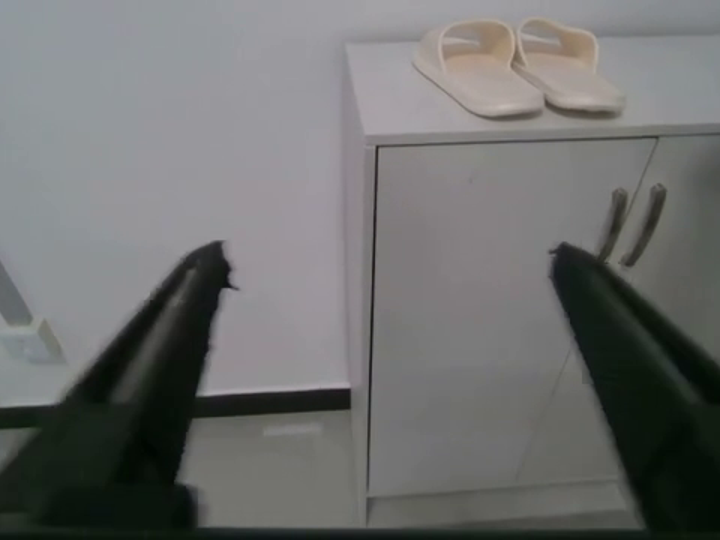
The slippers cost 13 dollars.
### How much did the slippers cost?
The slippers cost 13 dollars.

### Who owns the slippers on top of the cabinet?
I can't tell from the photo who owns the slippers.

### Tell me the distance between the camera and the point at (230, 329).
29.5 in.

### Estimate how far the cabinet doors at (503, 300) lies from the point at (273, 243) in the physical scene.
Roughly 13.1 in.

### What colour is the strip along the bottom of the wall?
Black

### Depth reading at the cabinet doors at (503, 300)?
The camera is 17.5 in from the cabinet doors at (503, 300).

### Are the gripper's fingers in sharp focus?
No, they're blurry

